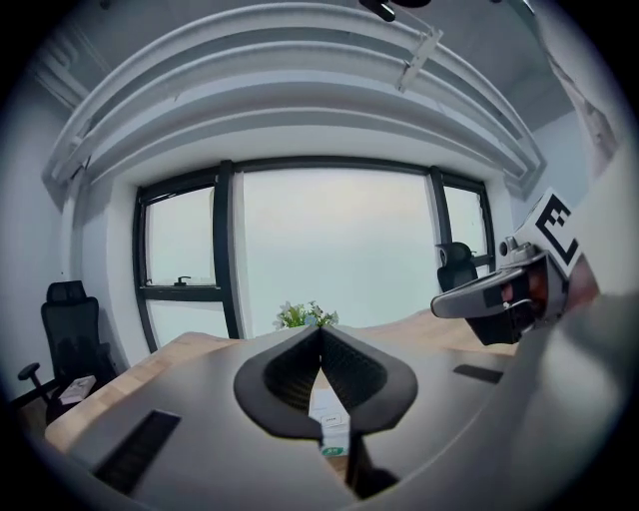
| the point at [360, 319] distance from viewpoint | 40 inches |
| the point at [268, 161] distance to camera | 36 inches |
| the point at [270, 154] depth value | 35 inches |
| depth reading for the point at [252, 319] | 38 inches |
| distance between the point at [252, 319] and the point at [270, 154] | 45 inches |
| the point at [210, 241] / the point at [268, 161] distance | 27 inches |
| Distance (the point at [331, 267], the point at [360, 319]) | 18 inches |
